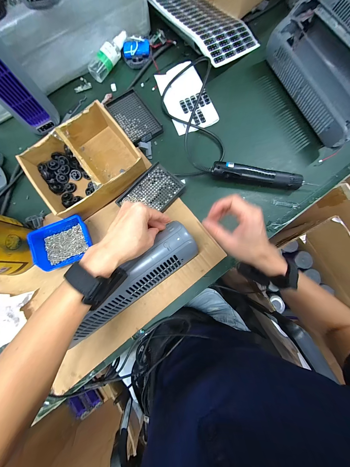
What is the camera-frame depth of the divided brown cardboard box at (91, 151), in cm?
37.1
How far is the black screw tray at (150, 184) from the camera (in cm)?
38.4
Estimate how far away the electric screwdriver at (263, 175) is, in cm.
38.6
